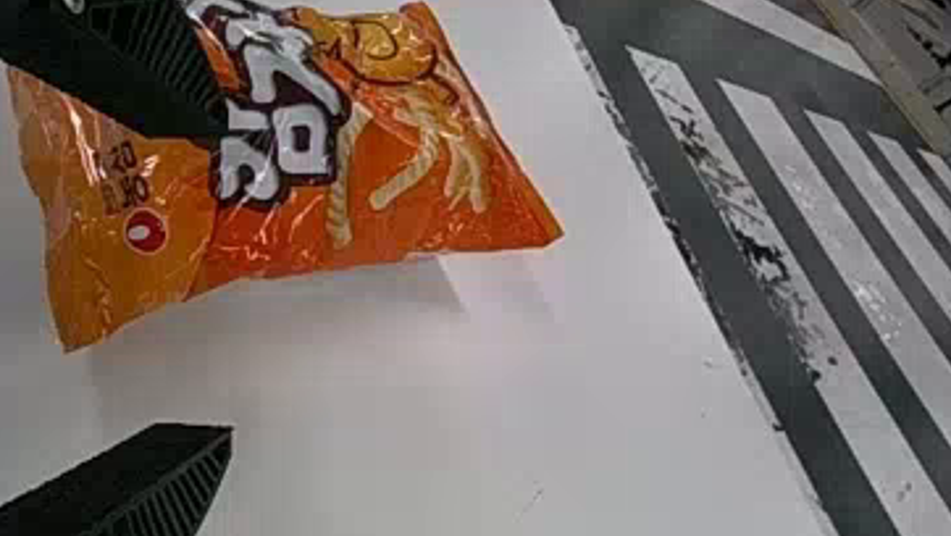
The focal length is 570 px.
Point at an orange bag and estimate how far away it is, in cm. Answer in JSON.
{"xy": [361, 172], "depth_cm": 23.5}
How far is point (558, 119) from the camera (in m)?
0.458
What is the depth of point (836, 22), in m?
5.340
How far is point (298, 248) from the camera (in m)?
0.227
